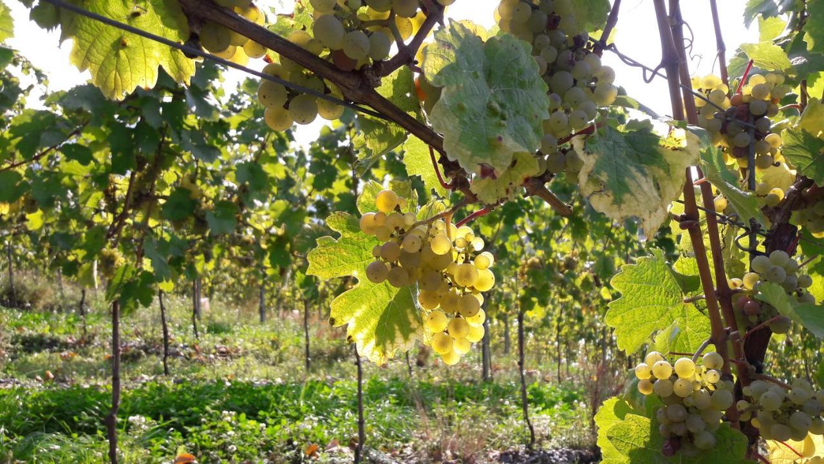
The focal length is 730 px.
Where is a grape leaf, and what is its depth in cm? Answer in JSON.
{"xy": [365, 299], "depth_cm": 54.3}
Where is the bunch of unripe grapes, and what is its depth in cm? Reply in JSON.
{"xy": [432, 270], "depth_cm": 48.9}
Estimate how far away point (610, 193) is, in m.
0.396
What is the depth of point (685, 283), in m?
0.621
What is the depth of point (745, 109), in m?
0.656
